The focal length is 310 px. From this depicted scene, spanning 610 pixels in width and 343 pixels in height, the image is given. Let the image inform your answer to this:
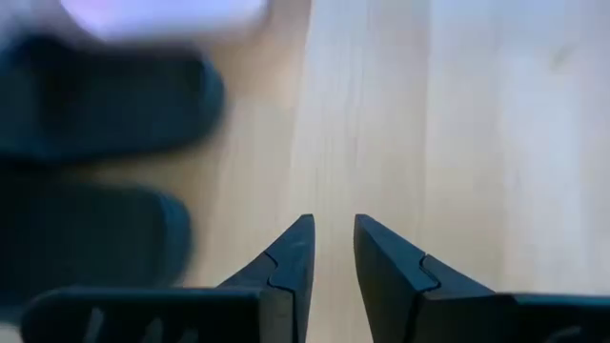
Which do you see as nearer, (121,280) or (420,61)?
(121,280)

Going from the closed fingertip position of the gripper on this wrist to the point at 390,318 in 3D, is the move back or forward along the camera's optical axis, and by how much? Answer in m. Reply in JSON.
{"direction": "back", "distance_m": 0.037}

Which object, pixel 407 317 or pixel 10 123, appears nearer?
pixel 407 317

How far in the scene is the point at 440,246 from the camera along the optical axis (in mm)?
182

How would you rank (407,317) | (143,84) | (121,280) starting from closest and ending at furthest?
(407,317), (121,280), (143,84)

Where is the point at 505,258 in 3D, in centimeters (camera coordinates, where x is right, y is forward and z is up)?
(11.4, 17.6, -4.8)

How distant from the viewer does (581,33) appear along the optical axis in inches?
7.83

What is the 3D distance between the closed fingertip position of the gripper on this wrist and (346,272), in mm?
88

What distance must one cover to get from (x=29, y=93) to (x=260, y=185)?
171 millimetres

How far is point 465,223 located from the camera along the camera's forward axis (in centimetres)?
18.3

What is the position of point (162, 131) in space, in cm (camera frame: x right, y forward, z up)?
(-9.5, 20.0, 2.9)

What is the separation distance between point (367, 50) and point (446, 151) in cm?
9.0

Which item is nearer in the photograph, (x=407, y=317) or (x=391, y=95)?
(x=407, y=317)

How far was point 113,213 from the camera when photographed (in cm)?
19.3

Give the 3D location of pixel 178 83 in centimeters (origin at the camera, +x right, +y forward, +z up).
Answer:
(-8.5, 20.2, 6.0)

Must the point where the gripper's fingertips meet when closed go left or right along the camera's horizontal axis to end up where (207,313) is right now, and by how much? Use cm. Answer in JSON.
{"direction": "left", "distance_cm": 2.1}

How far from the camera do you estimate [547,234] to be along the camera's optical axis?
176 millimetres

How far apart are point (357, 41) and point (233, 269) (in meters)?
0.179

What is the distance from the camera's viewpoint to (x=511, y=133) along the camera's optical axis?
0.627 ft

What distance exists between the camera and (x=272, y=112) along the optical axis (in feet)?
0.713

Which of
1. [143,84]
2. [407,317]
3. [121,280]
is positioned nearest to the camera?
[407,317]

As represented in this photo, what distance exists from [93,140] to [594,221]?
31.1 centimetres

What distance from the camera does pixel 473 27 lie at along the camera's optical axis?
8.30 inches

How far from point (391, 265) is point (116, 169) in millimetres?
222

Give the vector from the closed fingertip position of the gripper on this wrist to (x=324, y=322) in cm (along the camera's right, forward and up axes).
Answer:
(0.0, 7.2, -6.8)

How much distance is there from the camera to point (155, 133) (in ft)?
0.657
